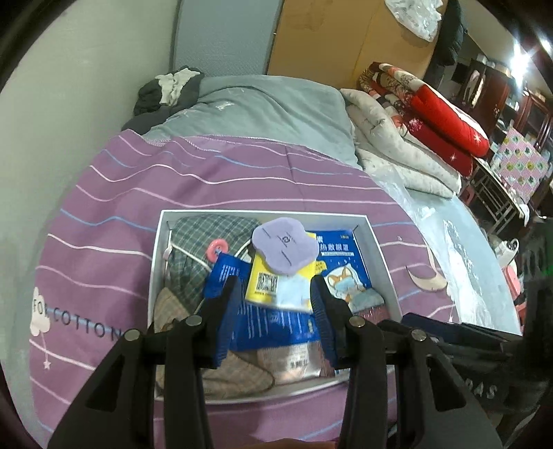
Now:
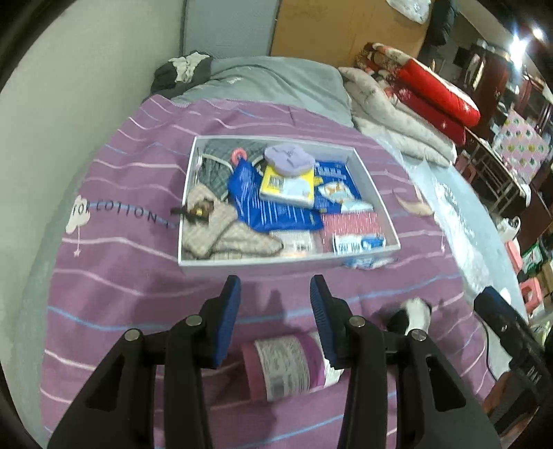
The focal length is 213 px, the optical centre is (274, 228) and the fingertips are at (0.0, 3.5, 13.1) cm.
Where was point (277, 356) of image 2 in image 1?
out of view
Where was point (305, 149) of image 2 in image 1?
[305, 224]
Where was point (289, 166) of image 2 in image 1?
[284, 263]
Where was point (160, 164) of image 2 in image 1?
[121, 250]
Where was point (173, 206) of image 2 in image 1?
[139, 317]
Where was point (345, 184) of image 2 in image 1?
[352, 267]
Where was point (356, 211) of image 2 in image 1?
[365, 309]
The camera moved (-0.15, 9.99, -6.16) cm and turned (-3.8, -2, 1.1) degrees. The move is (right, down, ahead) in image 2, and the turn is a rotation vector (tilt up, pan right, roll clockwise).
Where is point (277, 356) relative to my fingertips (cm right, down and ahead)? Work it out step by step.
Match in image 1: out of view, so can't triangulate
Depth by eye ≈ 13.6 cm
Right of the camera ≈ 0.3 cm
Down from the camera ≈ 9.5 cm
Offset = (right, down, depth) − fingertips = (0.3, 9.5, 13.6) − (0.0, 3.5, 13.1) = (0.3, 6.0, 0.5) cm
Between the fingers? no
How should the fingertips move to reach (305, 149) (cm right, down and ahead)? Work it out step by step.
Match in image 1: (305, 224)
Lens distortion: small
Corrected for the turn = (305, 224) rotated by (3.8, 2, -1.1) degrees = (313, 209)
Shift in y = 209 − 149 = 60 px
Pixels from centre = 209 − 228 = -19 px
Depth = (focal length × move down − pixels from centre × move ahead) / shift = (213 × 9.99 − (-19) × (-6.16)) / 60 = (2127.87 − 117.04) / 60 = 2010.83 / 60 = 33.5 cm
Right of the camera ≈ 5.2 cm
Down from the camera ≈ -13.0 cm
Offset = (right, down, depth) − fingertips = (5.2, -13.0, 33.5) − (0.0, 3.5, 13.1) = (5.2, -16.5, 20.4) cm
Between the fingers? no
